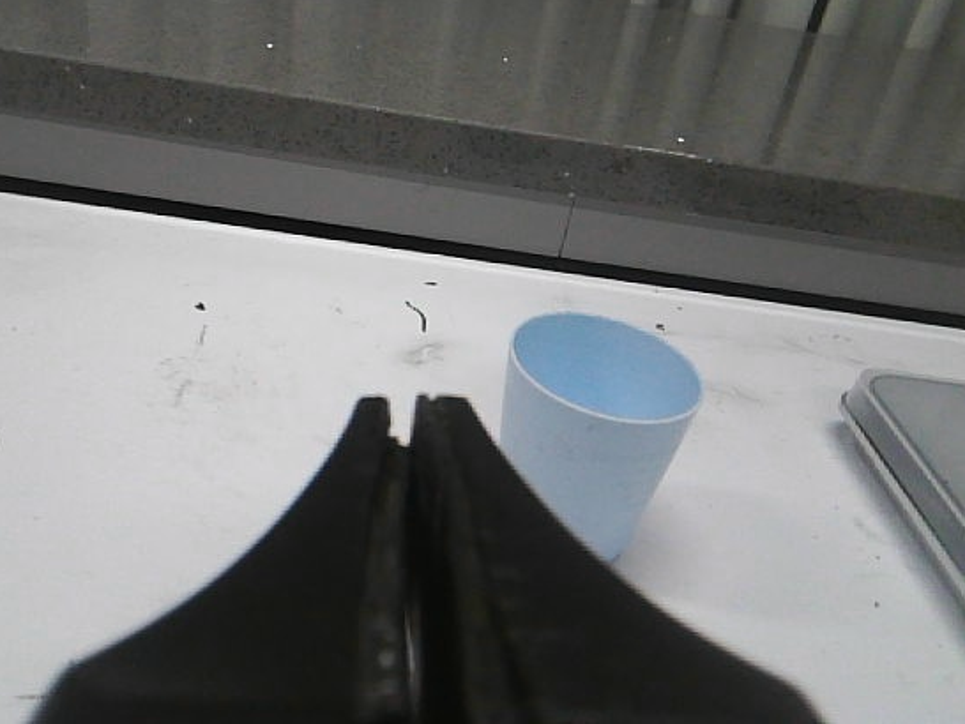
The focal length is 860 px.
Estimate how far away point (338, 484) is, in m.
0.096
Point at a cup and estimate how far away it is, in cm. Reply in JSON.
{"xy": [601, 396], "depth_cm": 37.8}
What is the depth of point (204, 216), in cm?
58.6
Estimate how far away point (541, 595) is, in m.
0.072
